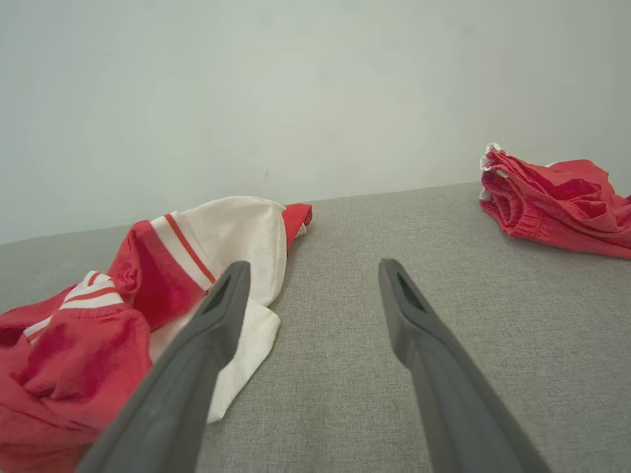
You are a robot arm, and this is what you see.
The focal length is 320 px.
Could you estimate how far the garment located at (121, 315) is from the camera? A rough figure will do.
about 17 cm
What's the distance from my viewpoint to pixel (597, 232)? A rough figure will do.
about 25 cm
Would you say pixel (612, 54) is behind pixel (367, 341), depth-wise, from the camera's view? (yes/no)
yes
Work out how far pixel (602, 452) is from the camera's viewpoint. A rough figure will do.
about 15 cm
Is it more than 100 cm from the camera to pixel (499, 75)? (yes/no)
no
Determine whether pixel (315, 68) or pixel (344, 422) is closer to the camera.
pixel (344, 422)
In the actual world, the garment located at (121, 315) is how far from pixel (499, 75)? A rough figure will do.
about 67 cm
